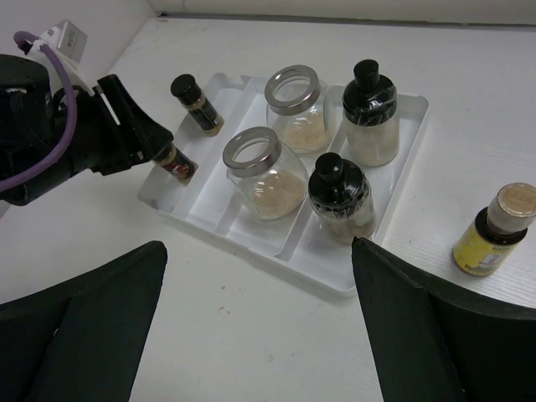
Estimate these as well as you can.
<question>Do you know how far the fingertips are from the small black-capped spice bottle near (187, 91)? Measure in centimeters. Round it.</question>
<answer>39</answer>
<question>Project the fingertip-to-slim yellow bottle near (497, 229) vector onto the approach axis: how long is it? Measure in centimeters. Round it.</question>
<answer>6</answer>
<question>What is the forward (approach-axis) distance from the jaw tips to the white tray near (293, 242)? Measure in centimeters. Round it.</question>
<answer>15</answer>
<question>My fingers vs the slim yellow bottle near (497, 229): how far apart, left to right? Measure in centimeters. Round it.</question>
<answer>18 to the right</answer>
